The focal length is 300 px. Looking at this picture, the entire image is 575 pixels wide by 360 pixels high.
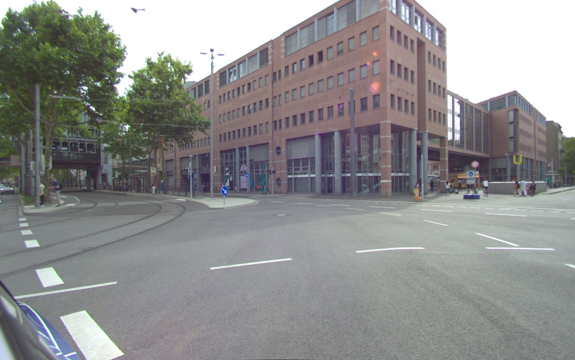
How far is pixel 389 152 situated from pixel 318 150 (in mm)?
8530

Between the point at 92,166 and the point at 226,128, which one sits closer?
the point at 226,128

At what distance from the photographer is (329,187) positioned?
33.8m

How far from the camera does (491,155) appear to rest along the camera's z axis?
6905cm

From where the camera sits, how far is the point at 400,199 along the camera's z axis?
27.2 metres

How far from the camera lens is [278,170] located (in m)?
39.2

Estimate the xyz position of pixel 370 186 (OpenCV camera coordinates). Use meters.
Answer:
(9.72, 0.79, 33.45)

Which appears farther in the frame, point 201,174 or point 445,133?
point 201,174

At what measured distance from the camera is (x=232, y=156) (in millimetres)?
52211

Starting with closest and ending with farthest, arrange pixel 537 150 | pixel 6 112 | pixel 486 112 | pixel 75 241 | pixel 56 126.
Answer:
pixel 75 241
pixel 56 126
pixel 6 112
pixel 486 112
pixel 537 150

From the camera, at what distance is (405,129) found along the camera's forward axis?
1209 inches

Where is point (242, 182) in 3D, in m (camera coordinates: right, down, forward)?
(-6.12, 0.50, 45.50)

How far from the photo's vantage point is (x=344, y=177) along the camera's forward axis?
3272 centimetres

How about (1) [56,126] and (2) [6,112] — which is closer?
(1) [56,126]

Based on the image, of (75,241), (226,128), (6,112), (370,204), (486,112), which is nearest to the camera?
(75,241)

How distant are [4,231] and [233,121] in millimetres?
37809

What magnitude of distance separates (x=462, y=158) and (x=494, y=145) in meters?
12.3

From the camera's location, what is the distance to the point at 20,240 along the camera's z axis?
8333 millimetres

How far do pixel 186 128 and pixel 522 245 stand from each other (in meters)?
34.3

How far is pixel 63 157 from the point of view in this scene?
2131 inches

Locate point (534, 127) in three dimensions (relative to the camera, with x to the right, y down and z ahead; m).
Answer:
(65.02, -13.05, 77.41)

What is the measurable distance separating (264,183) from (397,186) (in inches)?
682

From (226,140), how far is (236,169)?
5149 mm
